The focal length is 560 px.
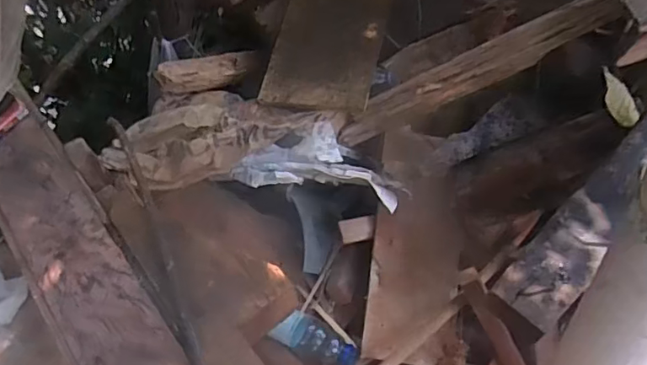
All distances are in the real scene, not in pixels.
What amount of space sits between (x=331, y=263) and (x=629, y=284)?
54.9 centimetres

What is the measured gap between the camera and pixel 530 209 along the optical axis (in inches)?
38.48

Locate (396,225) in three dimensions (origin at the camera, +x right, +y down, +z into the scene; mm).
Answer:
(124, 73, 957)

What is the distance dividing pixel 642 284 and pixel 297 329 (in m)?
0.544

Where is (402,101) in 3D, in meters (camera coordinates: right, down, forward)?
(0.133, -0.137, 0.952)

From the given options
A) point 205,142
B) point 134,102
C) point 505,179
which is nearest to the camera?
point 205,142

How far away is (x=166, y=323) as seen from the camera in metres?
0.579

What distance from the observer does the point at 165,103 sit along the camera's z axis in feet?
3.415

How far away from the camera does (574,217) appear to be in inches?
31.42

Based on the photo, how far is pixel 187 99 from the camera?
1051 mm

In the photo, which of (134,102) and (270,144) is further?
(134,102)

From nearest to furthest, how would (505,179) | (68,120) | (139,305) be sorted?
(139,305) → (505,179) → (68,120)

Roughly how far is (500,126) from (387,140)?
214 millimetres

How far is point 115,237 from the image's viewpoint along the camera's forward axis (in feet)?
2.108

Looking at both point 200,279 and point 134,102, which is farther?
point 134,102

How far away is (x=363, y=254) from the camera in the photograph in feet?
3.267

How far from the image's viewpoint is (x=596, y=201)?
32.07 inches

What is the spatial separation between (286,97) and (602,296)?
1.978 feet

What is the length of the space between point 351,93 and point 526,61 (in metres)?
0.285

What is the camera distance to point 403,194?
0.957 metres

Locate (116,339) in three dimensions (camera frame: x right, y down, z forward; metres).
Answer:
(-0.216, 0.164, 0.572)

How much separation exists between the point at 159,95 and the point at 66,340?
23.28 inches

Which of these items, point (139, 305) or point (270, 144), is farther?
point (270, 144)
